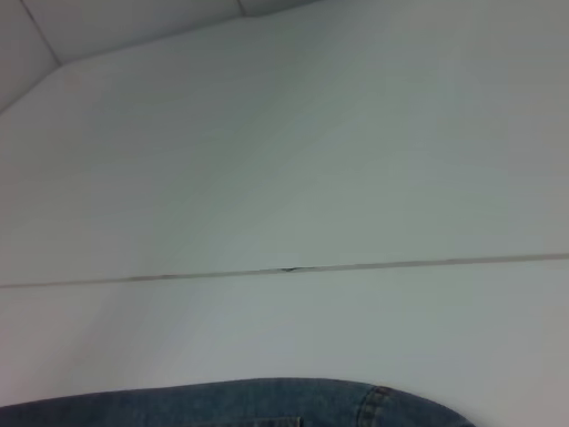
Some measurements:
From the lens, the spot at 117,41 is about 45 in away.
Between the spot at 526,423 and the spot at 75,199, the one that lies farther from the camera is the spot at 75,199.
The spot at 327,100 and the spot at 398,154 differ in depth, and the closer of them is the spot at 398,154.
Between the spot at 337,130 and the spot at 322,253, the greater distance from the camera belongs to the spot at 337,130.
